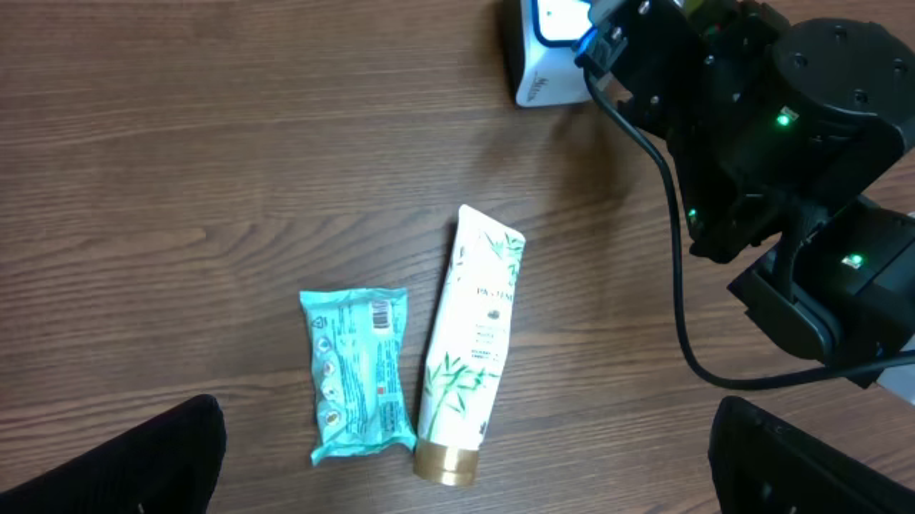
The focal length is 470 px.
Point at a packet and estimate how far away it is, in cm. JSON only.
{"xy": [358, 316], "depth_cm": 36.8}
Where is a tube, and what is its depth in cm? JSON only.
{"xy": [468, 344], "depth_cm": 36.2}
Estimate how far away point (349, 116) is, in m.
0.416
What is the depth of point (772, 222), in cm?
24.0
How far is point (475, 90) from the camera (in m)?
0.442
